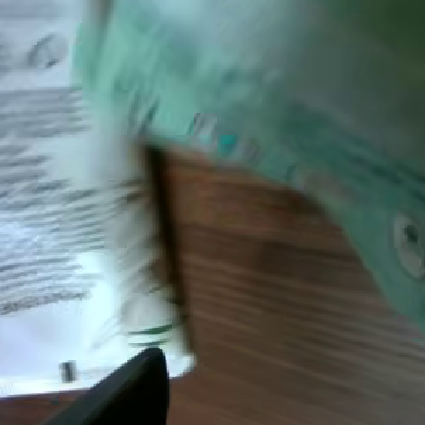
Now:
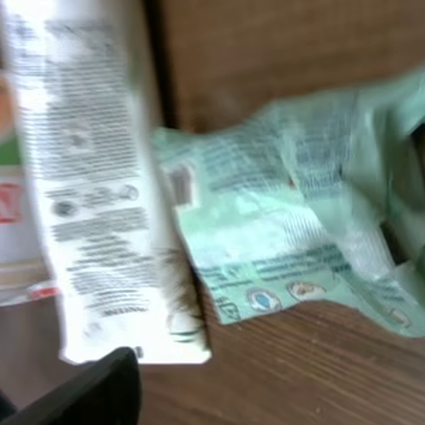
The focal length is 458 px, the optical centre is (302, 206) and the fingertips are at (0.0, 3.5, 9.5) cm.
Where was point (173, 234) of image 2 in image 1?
[137, 142]
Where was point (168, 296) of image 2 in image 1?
[128, 266]
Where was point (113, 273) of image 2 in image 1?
[19, 226]
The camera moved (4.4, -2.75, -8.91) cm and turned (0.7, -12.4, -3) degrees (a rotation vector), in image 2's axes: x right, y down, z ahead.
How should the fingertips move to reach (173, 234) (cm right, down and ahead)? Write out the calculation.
In image 1: (137, 142)
Lens distortion: small
Without the rotation = (137, 142) rotated by (-0.7, 12.4, 3) degrees = (246, 145)
Shift in y = 145 − 234 = -89 px
Pixels from centre = 145 − 206 = -61 px
Depth = (focal length × move down − pixels from centre × move ahead) ÷ shift = (458 × (-2.75) − (-61) × (-8.91)) ÷ (-89) = (-1259.5 − 543.51) ÷ (-89) = -1803.01 ÷ (-89) = 20.3 cm
Right of the camera = (x − centre x) × depth ÷ focal length = (173 − 302) × 20.3 ÷ 458 = -5.7 cm
Down from the camera = (y − centre y) × depth ÷ focal length = (234 − 206) × 20.3 ÷ 458 = 1.2 cm
From the fingertips = (right, down, depth) − fingertips = (-5.7, 1.2, 20.3) − (0.0, 3.5, 9.5) = (-5.7, -2.3, 10.8) cm
Would closing now pinch that exact spot? no
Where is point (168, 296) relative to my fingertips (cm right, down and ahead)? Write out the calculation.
In image 1: (128, 266)
Lens distortion: small
Without the rotation = (128, 266) rotated by (-0.7, 12.4, 3) degrees = (231, 262)
Shift in x = 231 − 168 = 63 px
Pixels from centre = 231 − 302 = -71 px
Depth = (focal length × move right − pixels from centre × move ahead) ÷ shift = (458 × 4.4 − (-71) × (-8.91)) ÷ 63 = (2015.2 − 632.61) ÷ 63 = 1382.59 ÷ 63 = 21.9 cm
Right of the camera = (x − centre x) × depth ÷ focal length = (168 − 302) × 21.9 ÷ 458 = -6.4 cm
Down from the camera = (y − centre y) × depth ÷ focal length = (296 − 206) × 21.9 ÷ 458 = 4.3 cm
From the fingertips = (right, down, depth) − fingertips = (-6.4, 4.3, 21.9) − (0.0, 3.5, 9.5) = (-6.4, 0.8, 12.4) cm
Would closing now pinch that exact spot? no
